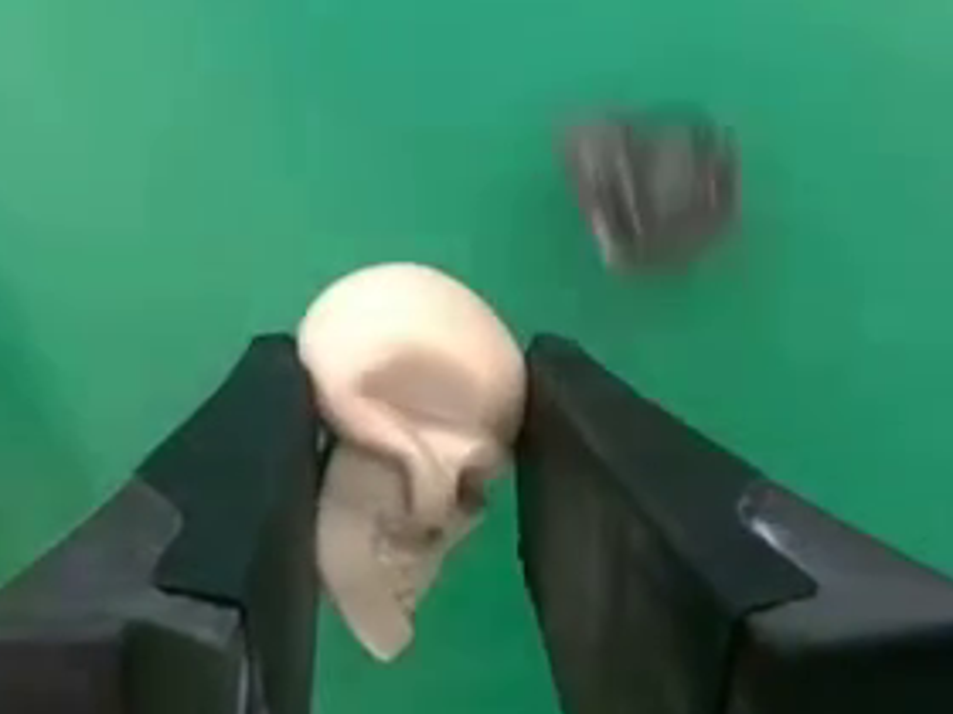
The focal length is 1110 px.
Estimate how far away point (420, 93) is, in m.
0.154
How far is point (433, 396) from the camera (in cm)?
10.1
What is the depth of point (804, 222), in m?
0.136
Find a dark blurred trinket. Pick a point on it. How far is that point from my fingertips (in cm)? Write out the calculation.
Where the fingertips would meet: pixel (419, 395), depth ≈ 11.0 cm
Dark blurred trinket: pixel (648, 185), depth ≈ 13.6 cm
Ahead = object depth - fingertip depth = 13.6 - 11.0 = 2.6 cm
Right of the fingertips ≈ 3.1 cm
Down from the fingertips ≈ -2.1 cm
Distance = √(ahead² + right² + down²) = √(2.6² + 3.1² + (-2.1)²) = 4.6 cm
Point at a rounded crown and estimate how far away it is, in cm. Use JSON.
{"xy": [416, 331], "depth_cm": 10.1}
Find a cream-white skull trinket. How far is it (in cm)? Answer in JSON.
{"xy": [406, 416], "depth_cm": 10.1}
